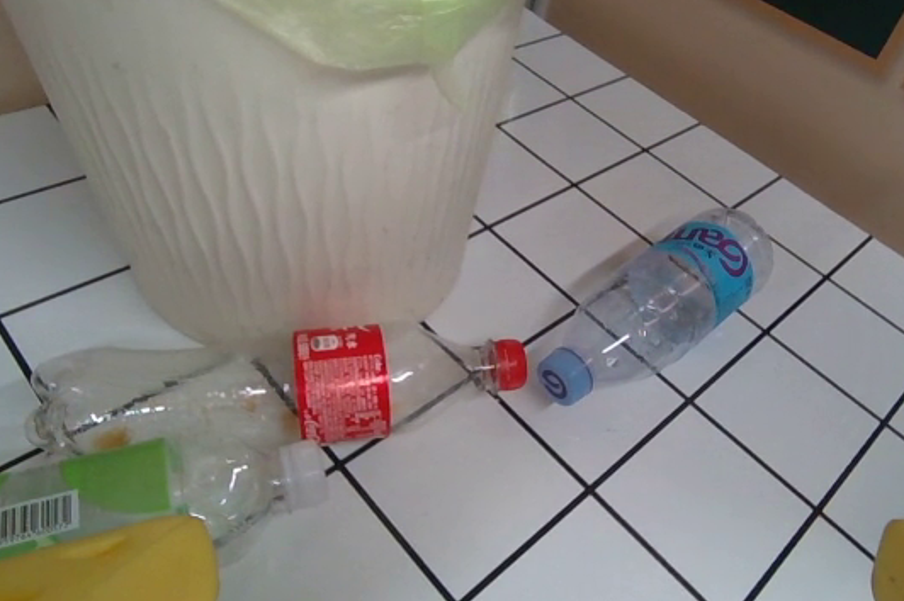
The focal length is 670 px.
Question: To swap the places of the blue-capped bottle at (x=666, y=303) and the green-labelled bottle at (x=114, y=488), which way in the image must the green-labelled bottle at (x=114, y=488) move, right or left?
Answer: right

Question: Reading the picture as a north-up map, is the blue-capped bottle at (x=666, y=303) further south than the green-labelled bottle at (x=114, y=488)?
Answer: no

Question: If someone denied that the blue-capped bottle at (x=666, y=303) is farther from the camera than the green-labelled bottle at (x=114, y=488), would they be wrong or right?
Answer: wrong

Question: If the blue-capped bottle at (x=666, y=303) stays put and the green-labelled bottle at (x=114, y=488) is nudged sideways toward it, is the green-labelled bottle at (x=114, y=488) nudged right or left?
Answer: right

